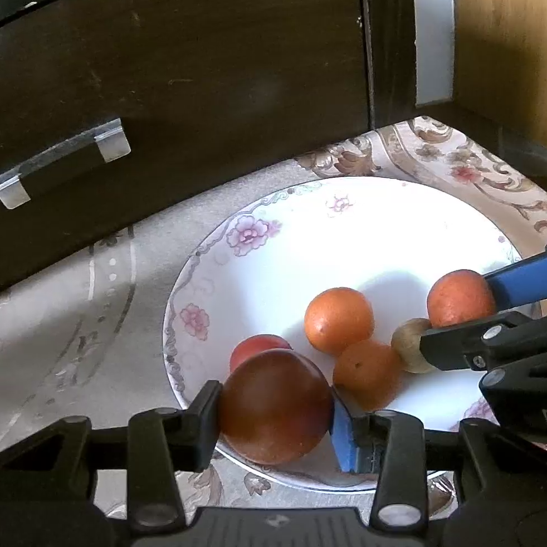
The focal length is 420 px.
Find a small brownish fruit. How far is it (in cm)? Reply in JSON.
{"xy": [413, 346], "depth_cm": 17.3}
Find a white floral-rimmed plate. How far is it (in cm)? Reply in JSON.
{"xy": [273, 242], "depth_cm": 24.8}
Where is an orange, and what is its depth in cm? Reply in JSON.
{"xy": [459, 298], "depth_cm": 15.6}
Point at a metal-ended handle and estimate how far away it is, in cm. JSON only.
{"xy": [64, 165], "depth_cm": 22.1}
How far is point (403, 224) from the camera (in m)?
0.237
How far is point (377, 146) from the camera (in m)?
0.308
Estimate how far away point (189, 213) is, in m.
0.285
